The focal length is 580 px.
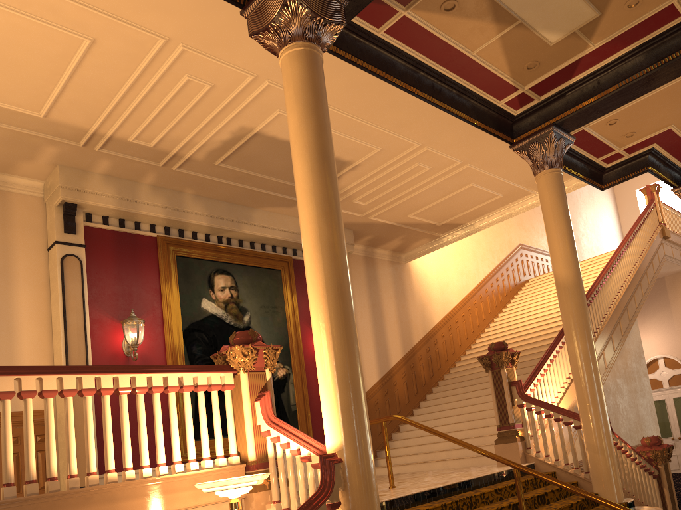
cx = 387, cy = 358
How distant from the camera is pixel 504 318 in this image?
1540 centimetres

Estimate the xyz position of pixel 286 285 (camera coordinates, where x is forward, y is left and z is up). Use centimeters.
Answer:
(1036, 181, 129)

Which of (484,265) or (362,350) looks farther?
(484,265)

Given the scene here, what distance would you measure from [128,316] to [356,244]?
5.30 meters

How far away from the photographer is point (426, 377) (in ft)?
43.0

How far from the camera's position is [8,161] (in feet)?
24.1

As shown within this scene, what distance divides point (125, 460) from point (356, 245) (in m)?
8.57

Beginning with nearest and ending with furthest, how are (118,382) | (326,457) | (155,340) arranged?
1. (326,457)
2. (118,382)
3. (155,340)

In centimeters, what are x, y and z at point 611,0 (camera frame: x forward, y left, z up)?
(592, -226, 366)

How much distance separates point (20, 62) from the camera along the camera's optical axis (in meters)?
5.71

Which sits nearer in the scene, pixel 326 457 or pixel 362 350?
pixel 326 457

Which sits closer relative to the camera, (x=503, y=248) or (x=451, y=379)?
(x=451, y=379)

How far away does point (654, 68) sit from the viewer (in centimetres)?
675

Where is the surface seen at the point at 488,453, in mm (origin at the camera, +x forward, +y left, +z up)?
(6182, -1110, -1021)

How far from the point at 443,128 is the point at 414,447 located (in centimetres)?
560

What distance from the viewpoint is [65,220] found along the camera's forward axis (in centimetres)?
778

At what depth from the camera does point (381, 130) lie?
7.88 m

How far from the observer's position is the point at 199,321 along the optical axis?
29.6 feet

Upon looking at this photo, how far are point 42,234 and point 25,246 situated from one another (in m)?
0.29

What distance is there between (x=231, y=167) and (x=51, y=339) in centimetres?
338

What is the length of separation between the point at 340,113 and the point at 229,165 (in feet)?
6.30

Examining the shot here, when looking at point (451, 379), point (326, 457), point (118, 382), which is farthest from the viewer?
point (451, 379)

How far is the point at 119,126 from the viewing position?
6.97 m
